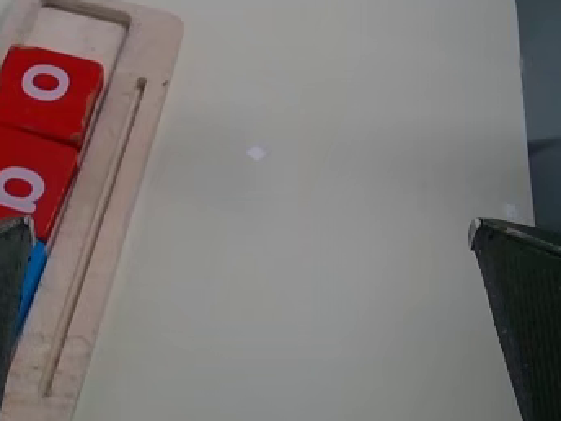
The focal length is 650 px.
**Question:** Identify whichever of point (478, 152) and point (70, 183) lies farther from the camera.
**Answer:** point (478, 152)

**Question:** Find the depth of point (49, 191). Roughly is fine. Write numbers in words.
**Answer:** eighteen centimetres

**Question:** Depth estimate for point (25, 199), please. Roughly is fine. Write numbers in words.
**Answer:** seventeen centimetres

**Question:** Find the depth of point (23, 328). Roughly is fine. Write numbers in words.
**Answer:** sixteen centimetres

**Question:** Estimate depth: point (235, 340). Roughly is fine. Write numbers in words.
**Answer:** eighteen centimetres

